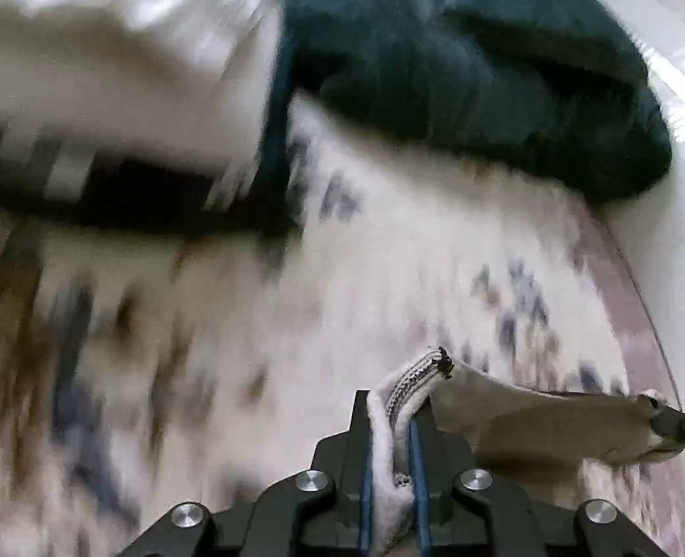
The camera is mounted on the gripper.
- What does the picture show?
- A black gripper holds a pale piece of fabric with a zipper above a blurry, cream-coloured patterned rug.
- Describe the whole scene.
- A black gripper with blue-edged fingers pinches a pale fabric item with a zipper at the bottom of the view. Below it is a cream rug with blurry dark and brown markings and a pinkish border on the right. A dark teal soft item and a whitish item with a dark edge lie across the top.
- Depth check: is pixel (299, 178) in front of pixel (530, 242) from the camera's point of view? True or false?
- True.
- Looking at this photo, what's the depth of the rumpled dark teal blanket at (450, 39)? Give it in millimeters.
- 387 mm.
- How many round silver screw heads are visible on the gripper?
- Four
- Taking depth into account, what's the distance between pixel (243, 230) and the rumpled dark teal blanket at (450, 39)? Give it in millimeters.
- 318 mm.
